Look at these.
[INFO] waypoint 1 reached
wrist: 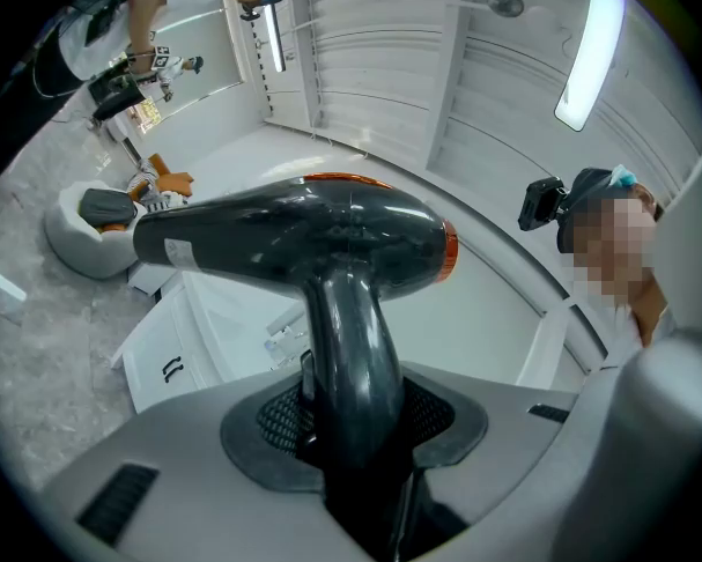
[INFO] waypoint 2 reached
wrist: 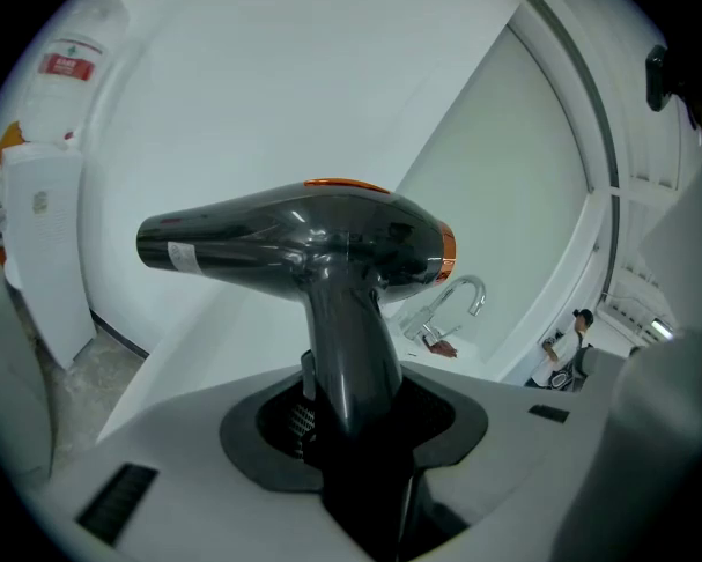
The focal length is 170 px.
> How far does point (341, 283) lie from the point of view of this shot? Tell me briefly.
Approximately 0.094 m.
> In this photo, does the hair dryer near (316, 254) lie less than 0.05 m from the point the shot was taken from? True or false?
false
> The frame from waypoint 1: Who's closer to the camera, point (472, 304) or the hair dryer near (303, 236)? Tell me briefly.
Should be the hair dryer near (303, 236).
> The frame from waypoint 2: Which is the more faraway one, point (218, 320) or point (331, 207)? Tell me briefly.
Point (218, 320) lies farther out.
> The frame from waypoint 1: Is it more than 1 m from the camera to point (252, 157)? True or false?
true
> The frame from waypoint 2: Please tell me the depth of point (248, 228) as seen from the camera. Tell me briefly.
Around 0.093 m.
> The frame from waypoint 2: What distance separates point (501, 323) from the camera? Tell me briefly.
Roughly 0.984 m.
